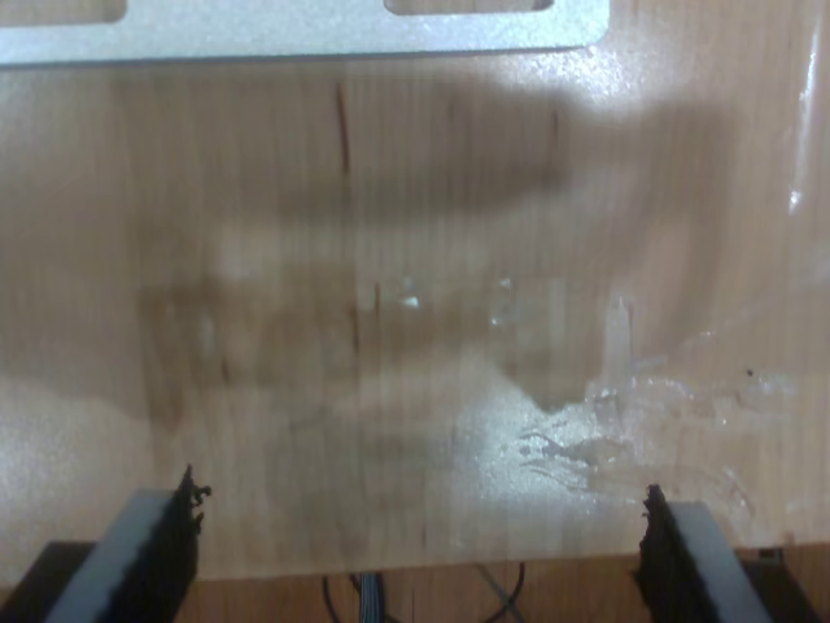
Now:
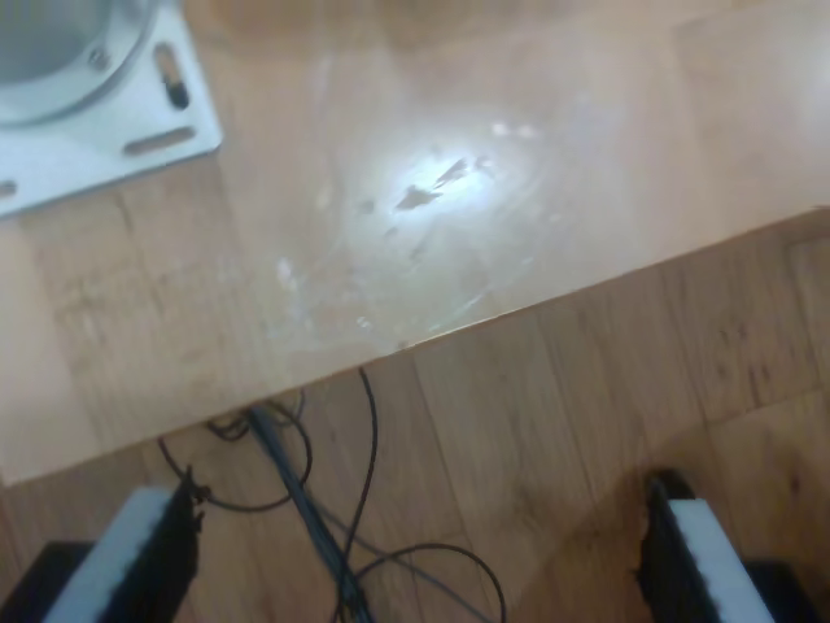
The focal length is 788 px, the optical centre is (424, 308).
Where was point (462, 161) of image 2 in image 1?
out of view
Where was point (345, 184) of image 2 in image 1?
out of view
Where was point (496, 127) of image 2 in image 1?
out of view
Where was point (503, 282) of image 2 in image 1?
out of view
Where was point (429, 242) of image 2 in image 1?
out of view
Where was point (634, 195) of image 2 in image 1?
out of view
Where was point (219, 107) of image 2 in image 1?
out of view
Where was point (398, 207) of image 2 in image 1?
out of view
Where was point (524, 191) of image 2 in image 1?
out of view
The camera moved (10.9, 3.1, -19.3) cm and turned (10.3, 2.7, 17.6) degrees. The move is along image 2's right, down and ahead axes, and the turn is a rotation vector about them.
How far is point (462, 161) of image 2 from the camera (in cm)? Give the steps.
In image 1: out of view, so can't triangulate
Depth by eye ≈ 36.3 cm
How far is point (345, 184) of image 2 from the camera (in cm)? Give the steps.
In image 1: out of view, so can't triangulate
Depth by eye ≈ 36.3 cm
